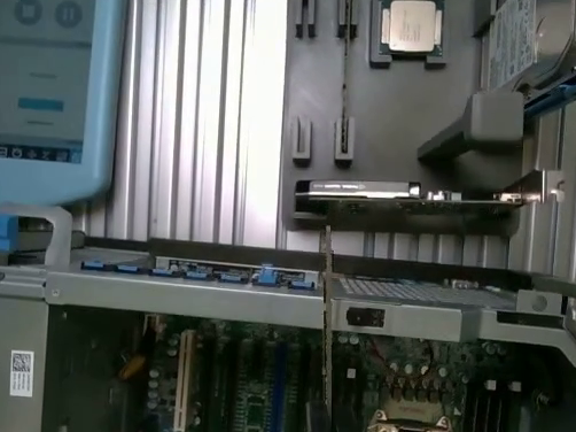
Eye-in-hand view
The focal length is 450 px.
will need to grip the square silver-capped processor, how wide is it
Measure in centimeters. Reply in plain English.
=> I'd estimate 4.0 centimeters.
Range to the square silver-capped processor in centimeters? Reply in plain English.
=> Roughly 37.6 centimeters.
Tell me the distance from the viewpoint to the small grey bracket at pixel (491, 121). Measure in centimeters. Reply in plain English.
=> I'd estimate 25.5 centimeters.
